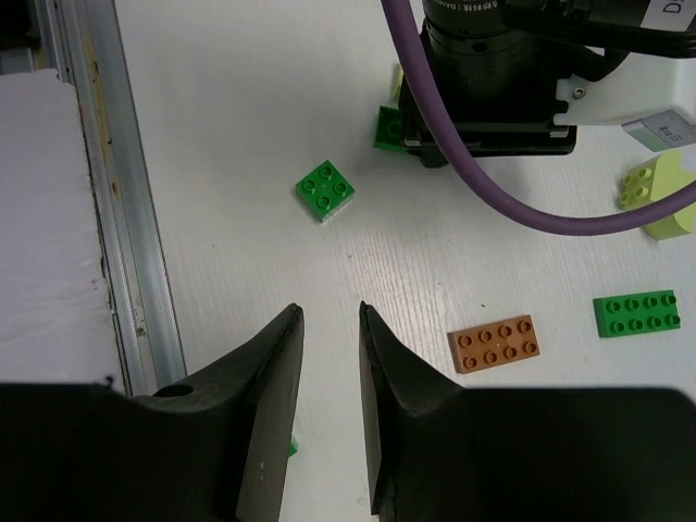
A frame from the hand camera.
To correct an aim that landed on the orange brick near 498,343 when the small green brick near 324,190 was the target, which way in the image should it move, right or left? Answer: left
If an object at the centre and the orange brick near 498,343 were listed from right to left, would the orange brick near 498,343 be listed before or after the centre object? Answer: before
